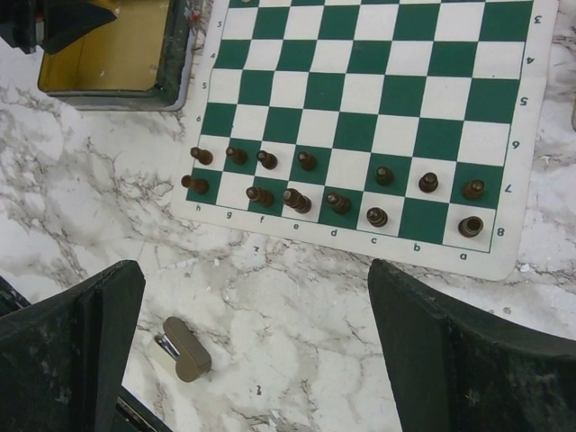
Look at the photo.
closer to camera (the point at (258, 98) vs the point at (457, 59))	the point at (457, 59)
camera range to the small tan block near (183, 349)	37.5 cm
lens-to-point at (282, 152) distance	39.6 cm
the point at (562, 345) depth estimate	7.1 cm
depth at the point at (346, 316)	36.0 cm
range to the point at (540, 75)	33.3 cm
